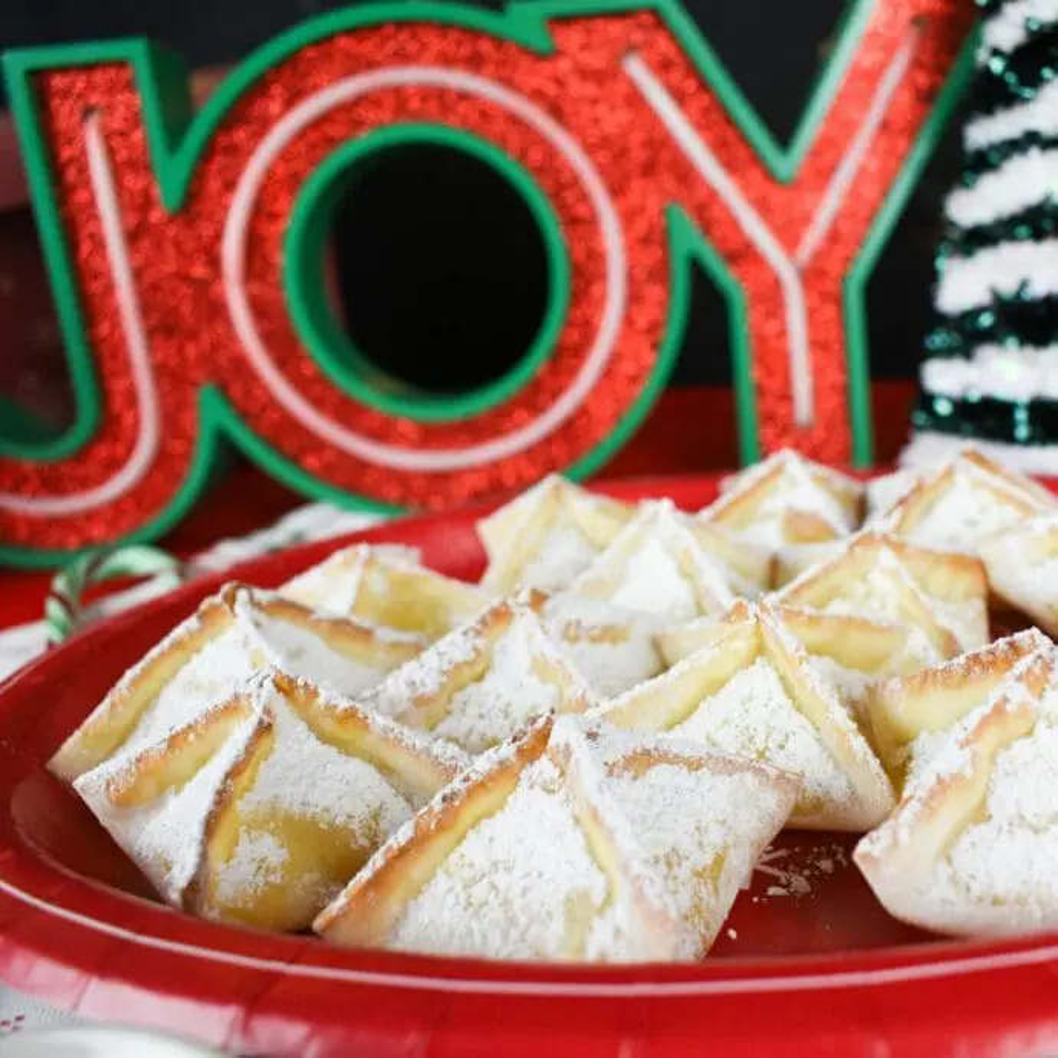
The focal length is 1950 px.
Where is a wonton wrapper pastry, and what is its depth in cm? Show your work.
Pixel: (572, 851)
Edge pixels: (315, 925), (793, 801)
Size in pixels = sqrt((793 - 315)^2 + (925 - 801)^2) = 494 px
True size: about 6.0 cm
Depth = focal length * true size / size in pixels = 1950 * 6.0 / 494 = 23.7 cm
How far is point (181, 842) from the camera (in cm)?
25.4
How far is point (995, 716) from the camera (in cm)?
24.8
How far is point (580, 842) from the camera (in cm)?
23.3
